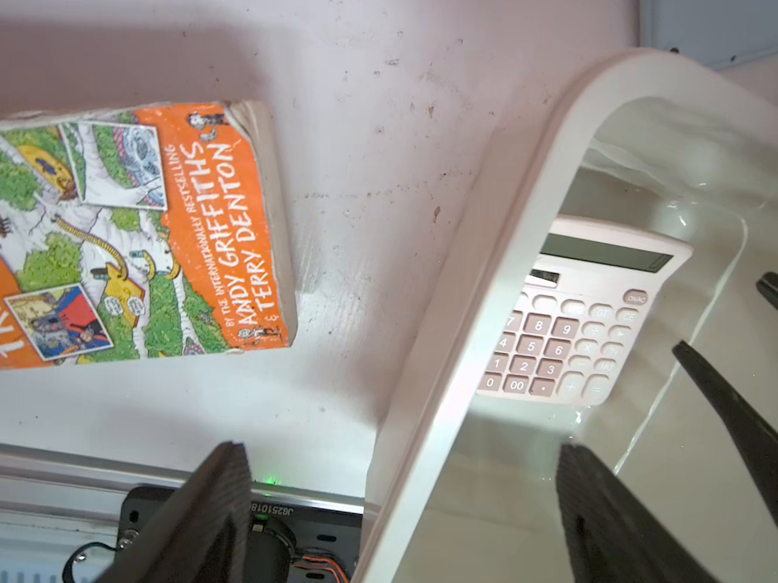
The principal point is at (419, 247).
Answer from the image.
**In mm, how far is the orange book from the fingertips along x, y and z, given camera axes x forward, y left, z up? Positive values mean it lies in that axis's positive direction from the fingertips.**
[95, 165, 54]

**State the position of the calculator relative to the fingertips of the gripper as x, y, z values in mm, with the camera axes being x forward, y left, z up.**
[164, -115, 33]

